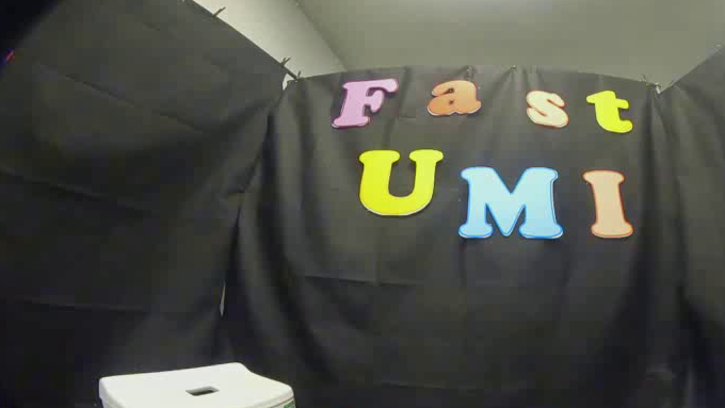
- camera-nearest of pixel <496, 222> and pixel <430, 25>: Pixel <496, 222>.
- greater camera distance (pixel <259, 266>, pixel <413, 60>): Pixel <413, 60>.
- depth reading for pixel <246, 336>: 4.1 ft.
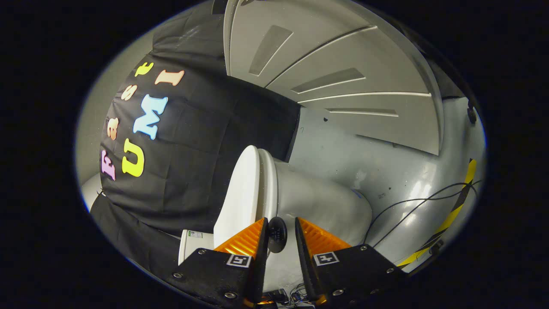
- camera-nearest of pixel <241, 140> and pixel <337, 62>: Pixel <337, 62>.
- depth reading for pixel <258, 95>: 3.5 ft.
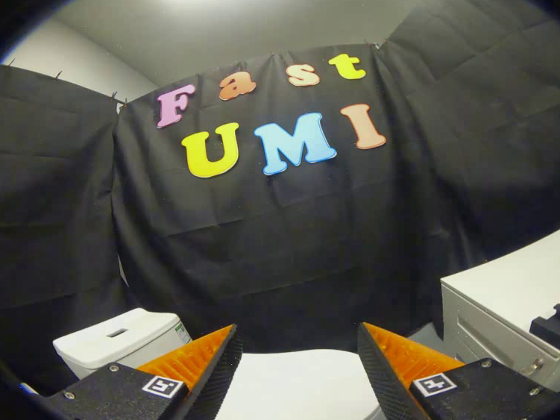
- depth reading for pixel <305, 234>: 3.8 ft.
